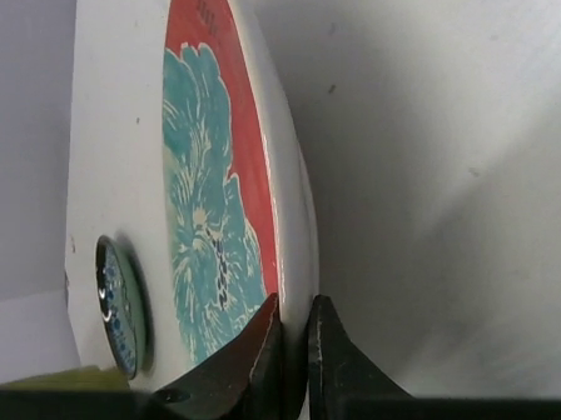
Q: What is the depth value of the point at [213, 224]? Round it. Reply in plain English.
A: Along the camera's viewing axis, the point at [213, 224] is 25 centimetres out.
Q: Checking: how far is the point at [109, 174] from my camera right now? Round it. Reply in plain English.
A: From the look of it, the point at [109, 174] is 54 centimetres from the camera.
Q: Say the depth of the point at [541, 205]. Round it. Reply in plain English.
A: Along the camera's viewing axis, the point at [541, 205] is 12 centimetres out.
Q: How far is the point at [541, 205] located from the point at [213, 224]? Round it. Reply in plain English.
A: The distance from the point at [541, 205] to the point at [213, 224] is 16 centimetres.
